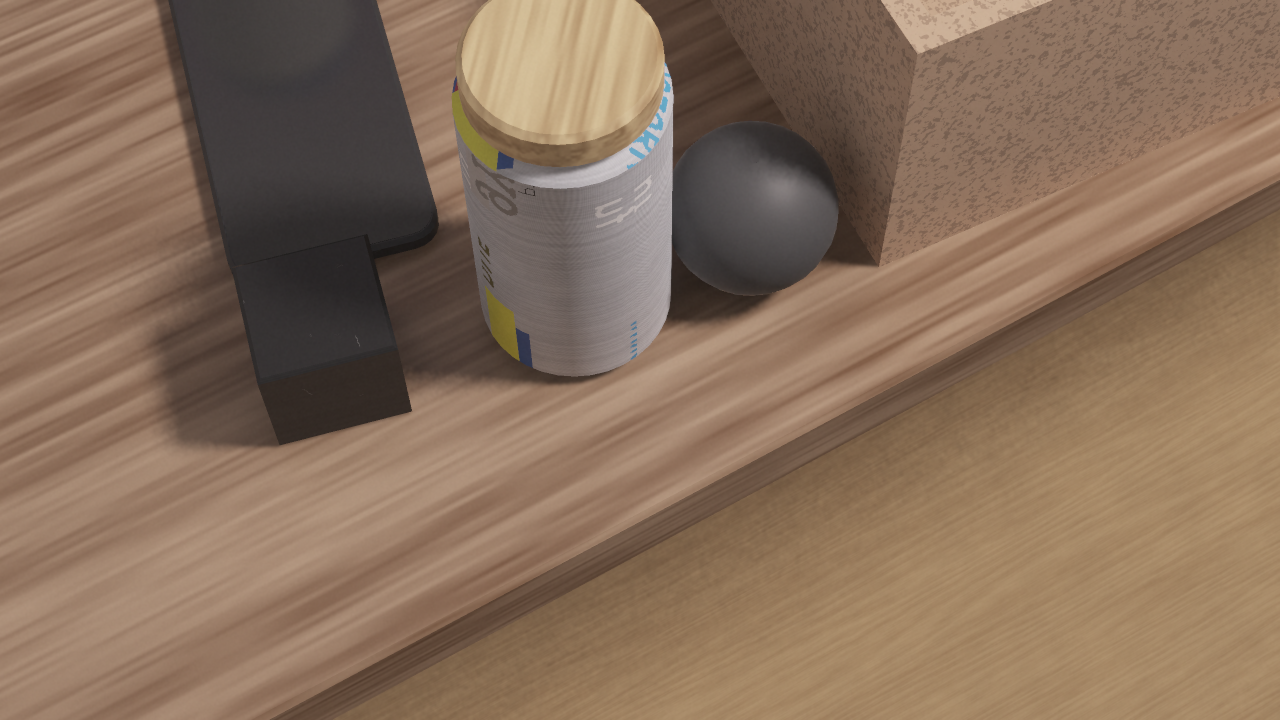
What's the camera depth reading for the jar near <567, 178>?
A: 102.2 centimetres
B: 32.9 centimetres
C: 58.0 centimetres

C

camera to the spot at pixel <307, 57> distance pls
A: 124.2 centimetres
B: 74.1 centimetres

B

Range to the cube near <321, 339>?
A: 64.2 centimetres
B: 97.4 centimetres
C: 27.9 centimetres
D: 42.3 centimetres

A

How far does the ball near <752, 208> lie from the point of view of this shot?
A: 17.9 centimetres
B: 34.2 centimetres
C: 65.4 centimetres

C

